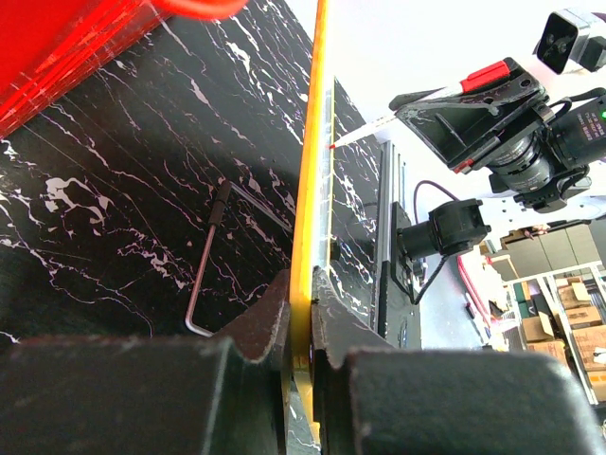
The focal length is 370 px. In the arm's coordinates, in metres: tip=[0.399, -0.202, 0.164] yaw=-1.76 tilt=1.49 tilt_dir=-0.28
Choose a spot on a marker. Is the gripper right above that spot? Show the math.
Marker: pixel (478, 80)
Where the gripper would land: (113, 346)
Error right in the picture ≈ 0.142 m
Error up in the picture ≈ 0.221 m
Picture right, in the arm's axes = (cos(yaw), sin(yaw)) = (cos(-1.76), sin(-1.76)) = (-0.188, -0.982)
Picture up, in the arm's axes = (-sin(yaw), cos(yaw)) = (0.982, -0.188)
Move = error right × picture right + error up × picture up = 0.142 × (-0.188, -0.982) + 0.221 × (0.982, -0.188) = (0.190, -0.181) m
Goal = tip + move = (0.399, -0.202) + (0.190, -0.181) = (0.589, -0.383) m
Length of the move = √(0.190² + (-0.181)²) = 0.262 m
Lined up (within 0.02 m)? 0.262 ≥ 0.02, so no
